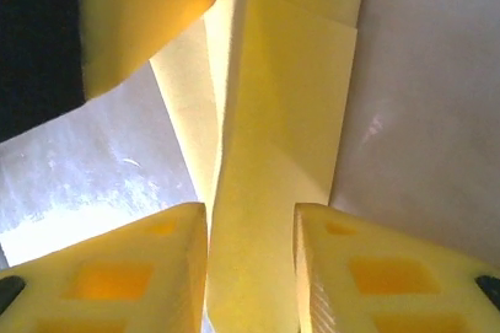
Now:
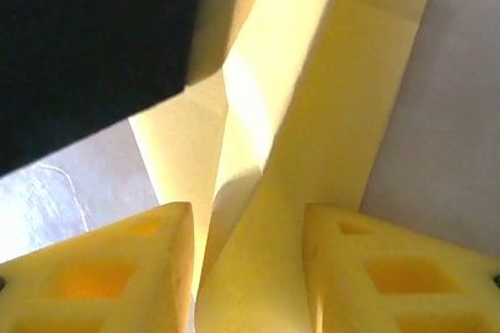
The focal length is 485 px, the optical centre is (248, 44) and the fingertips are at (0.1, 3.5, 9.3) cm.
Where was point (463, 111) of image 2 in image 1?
[400, 99]
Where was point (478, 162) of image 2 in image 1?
[417, 144]
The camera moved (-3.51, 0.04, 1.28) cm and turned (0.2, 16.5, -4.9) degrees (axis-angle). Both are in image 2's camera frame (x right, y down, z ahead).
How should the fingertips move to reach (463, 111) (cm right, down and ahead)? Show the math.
In image 1: (400, 99)
Lens distortion: small
With the camera's turn undone = (400, 99) rotated by (-0.2, -16.5, 4.9) degrees = (251, 105)
Parallax in x = 251 - 463 = -212 px
Pixels from centre = 251 - 248 = 3 px
Depth = (focal length · move right - pixels from centre · move ahead) / parallax = (485 · (-3.51) - 3 · 1.28) / (-212) = (-1702.35 - 3.84) / (-212) = -1706.19 / (-212) = 8.0 cm
Right of the camera = (x - centre x) · depth / focal length = (463 - 248) · 8.0 / 485 = 3.5 cm
Down from the camera = (y - centre y) · depth / focal length = (111 - 44) · 8.0 / 485 = 1.1 cm
Offset = (right, down, depth) - fingertips = (3.5, 1.1, 8.0) - (0.1, 3.5, 9.3) = (3.4, -2.4, -1.3) cm
Between the fingers? no
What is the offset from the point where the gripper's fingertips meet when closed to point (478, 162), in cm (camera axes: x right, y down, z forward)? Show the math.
In image 1: (417, 144)
Lens distortion: small
With the camera's turn undone = (417, 144) rotated by (-0.2, -16.5, 4.9) degrees = (263, 148)
Parallax in x = 263 - 478 = -215 px
Pixels from centre = 263 - 248 = 15 px
Depth = (focal length · move right - pixels from centre · move ahead) / parallax = (485 · (-3.51) - 15 · 1.28) / (-215) = (-1702.35 - 19.2) / (-215) = -1721.55 / (-215) = 8.0 cm
Right of the camera = (x - centre x) · depth / focal length = (478 - 248) · 8.0 / 485 = 3.8 cm
Down from the camera = (y - centre y) · depth / focal length = (162 - 44) · 8.0 / 485 = 1.9 cm
Offset = (right, down, depth) - fingertips = (3.8, 1.9, 8.0) - (0.1, 3.5, 9.3) = (3.7, -1.6, -1.3) cm
Between the fingers? no
